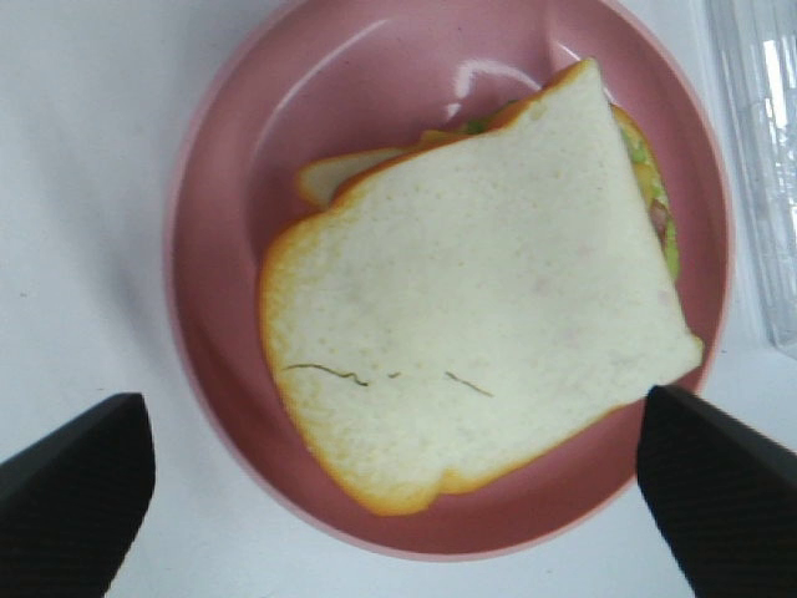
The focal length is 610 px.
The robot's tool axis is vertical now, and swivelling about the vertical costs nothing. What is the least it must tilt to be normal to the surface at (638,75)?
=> about 55°
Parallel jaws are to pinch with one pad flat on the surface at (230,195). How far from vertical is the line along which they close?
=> about 36°
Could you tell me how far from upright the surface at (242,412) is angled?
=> about 35°
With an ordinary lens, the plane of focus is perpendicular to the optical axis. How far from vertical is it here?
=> about 71°
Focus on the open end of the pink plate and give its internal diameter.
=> about 189 mm
